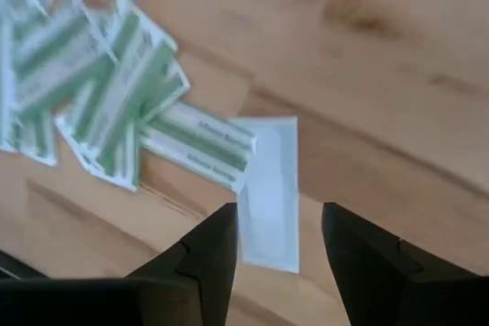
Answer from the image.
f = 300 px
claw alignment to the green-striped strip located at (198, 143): 4.1 cm left, 1.0 cm up
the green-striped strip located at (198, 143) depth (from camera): 15.7 cm
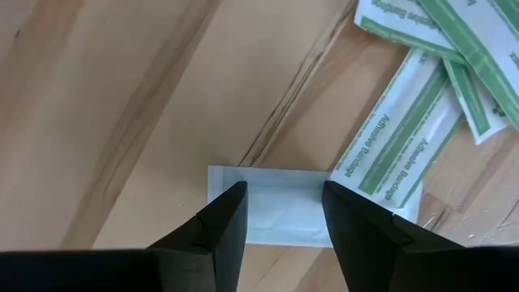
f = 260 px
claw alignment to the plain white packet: 0.5 cm left, 1.1 cm down
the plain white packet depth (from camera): 11.4 cm
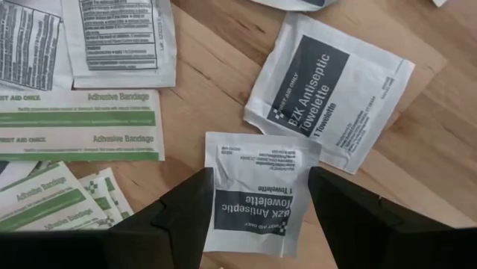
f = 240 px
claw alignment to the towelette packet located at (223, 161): 1.9 cm left, 0.6 cm up
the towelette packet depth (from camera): 11.1 cm
